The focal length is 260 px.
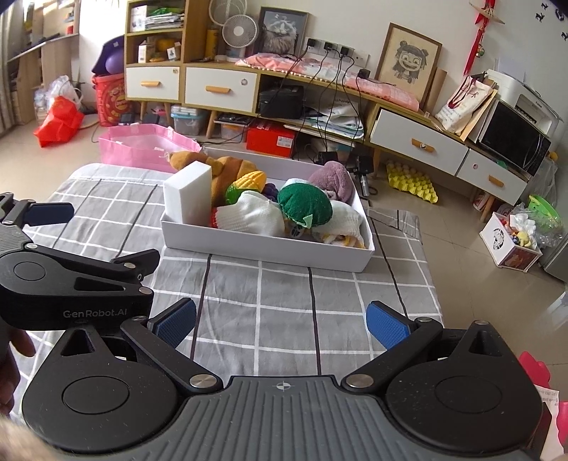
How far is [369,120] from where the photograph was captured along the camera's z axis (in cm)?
102.1

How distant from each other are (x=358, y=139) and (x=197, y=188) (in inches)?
37.38

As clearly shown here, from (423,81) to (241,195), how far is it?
4.166 feet

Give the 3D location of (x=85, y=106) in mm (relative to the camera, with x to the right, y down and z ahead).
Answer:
(-1520, -1028, 1336)

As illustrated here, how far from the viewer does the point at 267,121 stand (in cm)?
117.3

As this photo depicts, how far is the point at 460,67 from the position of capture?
0.894m

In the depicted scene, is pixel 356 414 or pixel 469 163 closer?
pixel 356 414

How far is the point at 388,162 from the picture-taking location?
130.7 cm

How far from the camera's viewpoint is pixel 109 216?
1.150ft

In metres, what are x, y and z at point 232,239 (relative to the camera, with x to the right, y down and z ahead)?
(-0.065, -0.003, 0.313)

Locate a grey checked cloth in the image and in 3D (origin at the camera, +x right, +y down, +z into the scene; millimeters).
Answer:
(270, 301), at (-19, 70, 303)

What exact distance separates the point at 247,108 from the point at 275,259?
40.32 inches

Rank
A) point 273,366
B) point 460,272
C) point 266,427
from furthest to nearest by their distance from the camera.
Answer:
point 460,272
point 273,366
point 266,427

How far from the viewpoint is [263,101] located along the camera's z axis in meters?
1.064

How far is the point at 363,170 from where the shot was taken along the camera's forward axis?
41.86 inches

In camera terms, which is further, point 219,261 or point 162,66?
point 162,66

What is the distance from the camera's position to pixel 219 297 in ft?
0.960

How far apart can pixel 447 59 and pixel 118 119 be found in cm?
190.5
